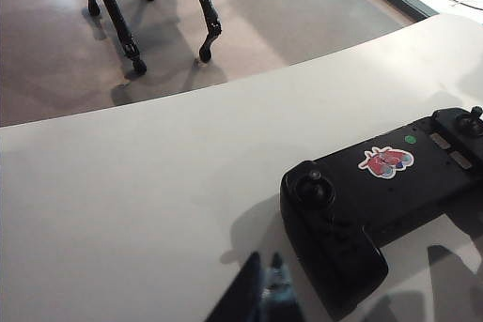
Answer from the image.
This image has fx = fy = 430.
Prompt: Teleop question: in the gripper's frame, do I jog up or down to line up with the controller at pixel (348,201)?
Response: down

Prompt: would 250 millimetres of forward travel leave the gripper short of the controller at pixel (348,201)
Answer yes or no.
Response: no

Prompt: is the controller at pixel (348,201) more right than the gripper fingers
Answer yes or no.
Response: yes

